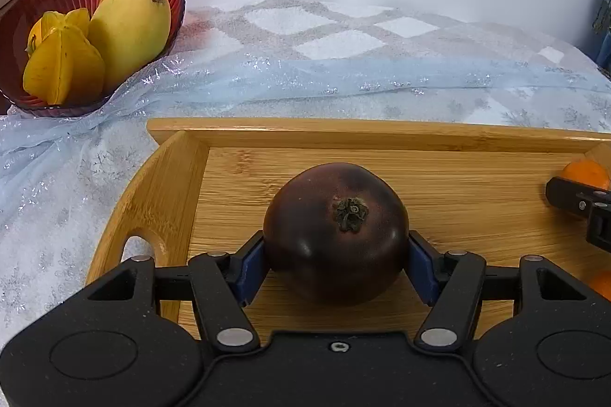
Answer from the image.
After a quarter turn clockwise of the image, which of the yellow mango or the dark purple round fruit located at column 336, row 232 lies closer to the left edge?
The dark purple round fruit
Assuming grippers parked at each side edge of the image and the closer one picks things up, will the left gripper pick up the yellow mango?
Yes
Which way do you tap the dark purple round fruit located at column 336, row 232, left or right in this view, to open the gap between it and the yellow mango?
Right
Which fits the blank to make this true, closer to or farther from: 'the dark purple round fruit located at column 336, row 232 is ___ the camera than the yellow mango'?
Closer to
